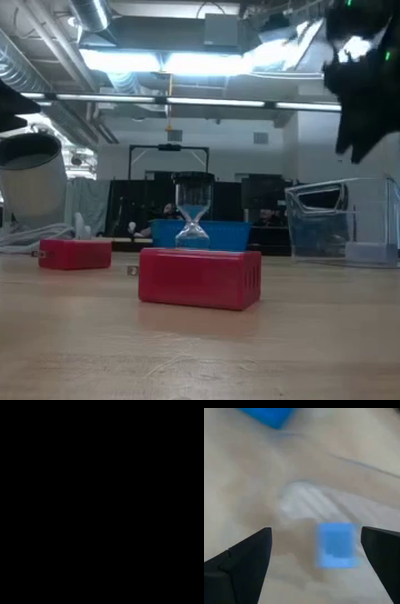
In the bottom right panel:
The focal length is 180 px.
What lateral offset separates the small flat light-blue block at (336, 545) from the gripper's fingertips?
It's 1.3 in right.

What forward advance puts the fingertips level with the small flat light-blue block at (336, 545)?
Looks like 4.0 in.

